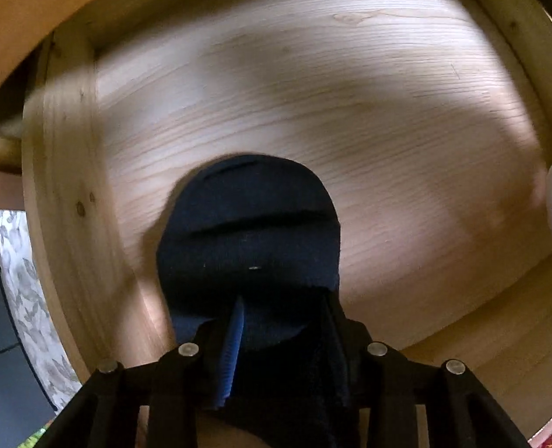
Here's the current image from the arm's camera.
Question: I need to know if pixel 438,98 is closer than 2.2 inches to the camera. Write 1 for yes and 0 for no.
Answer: 0

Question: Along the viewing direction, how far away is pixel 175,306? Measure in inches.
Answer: Approximately 5.0 inches

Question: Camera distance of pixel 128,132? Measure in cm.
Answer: Approximately 13.8 centimeters

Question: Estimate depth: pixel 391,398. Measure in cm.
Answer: Approximately 5.5 centimeters

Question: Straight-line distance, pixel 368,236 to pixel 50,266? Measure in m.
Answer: Approximately 0.144 meters

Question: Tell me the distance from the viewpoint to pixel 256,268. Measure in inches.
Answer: Approximately 4.9 inches

